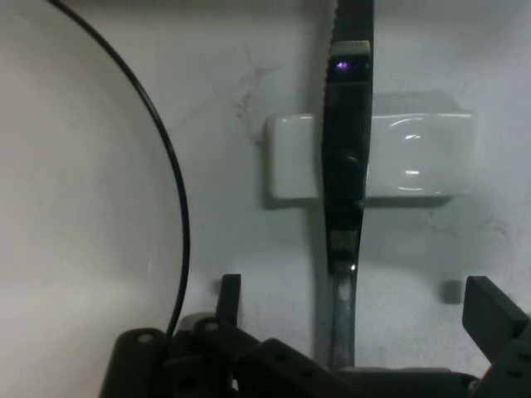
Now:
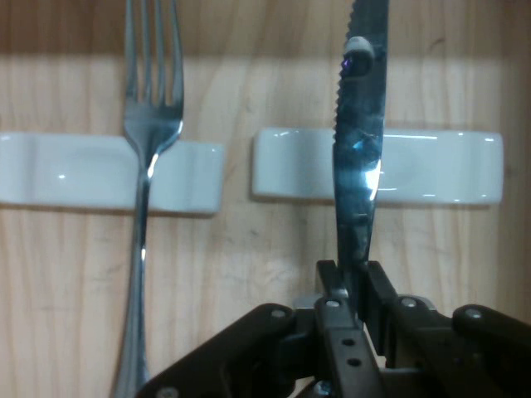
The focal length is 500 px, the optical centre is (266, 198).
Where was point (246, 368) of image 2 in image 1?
on the gripper
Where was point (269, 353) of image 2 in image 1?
moved
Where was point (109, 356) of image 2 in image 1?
out of view
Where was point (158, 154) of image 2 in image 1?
out of view
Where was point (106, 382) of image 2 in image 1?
out of view
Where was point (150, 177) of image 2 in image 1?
out of view
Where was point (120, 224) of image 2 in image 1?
out of view
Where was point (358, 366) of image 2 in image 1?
on the gripper
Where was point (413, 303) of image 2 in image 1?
on the gripper
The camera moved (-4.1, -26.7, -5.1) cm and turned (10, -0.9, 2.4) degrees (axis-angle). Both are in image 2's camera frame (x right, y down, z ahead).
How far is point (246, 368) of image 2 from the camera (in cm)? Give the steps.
In image 1: it moves with the camera, so can't triangulate
Depth by eye: about 11.7 cm
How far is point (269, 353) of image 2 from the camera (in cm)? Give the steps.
In image 1: it moved, so can't triangulate
Depth by eye: about 12.5 cm
